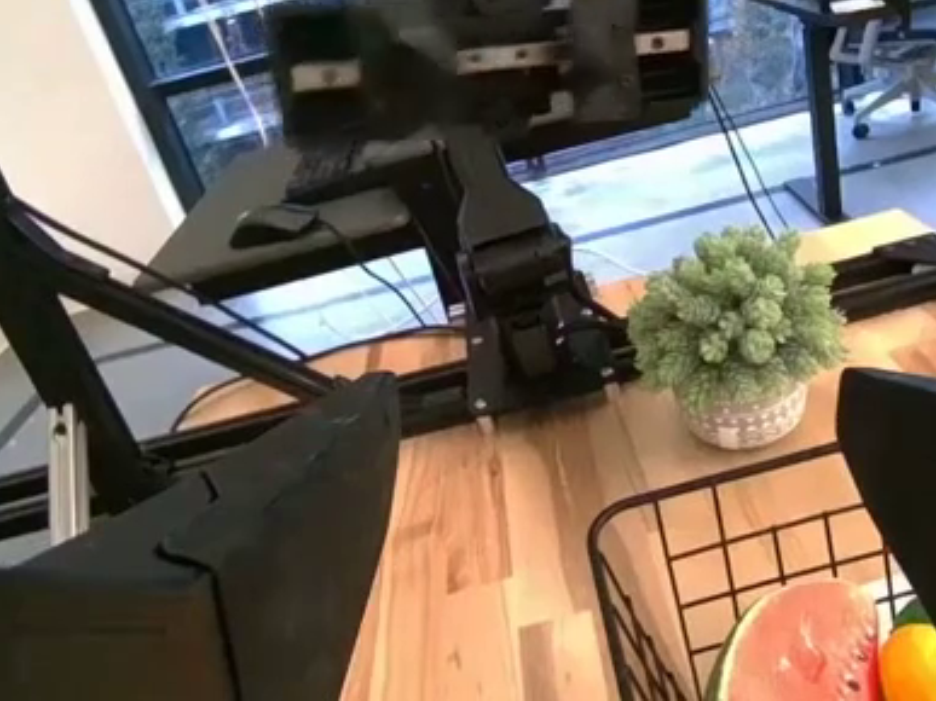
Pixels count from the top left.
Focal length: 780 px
**Sideways and up-down adjustment to point the claw at the watermelon seen at (801, 641)? (in cm) Roughly is fine. Leave out the unit. Positive means left and up.**
-9, -20

**What's the depth of the watermelon seen at (801, 641) in this frame? (in cm) Roughly is fine. Leave out the unit.**
32

**Along the approach vector, what's the offset from the TCP to the small potted plant seen at (734, 325)? (in cm) Roughly is fine. Leave out the unit.**
35

**Test item: indicate whether the small potted plant seen at (734, 325) is located left or right of the gripper.**
right

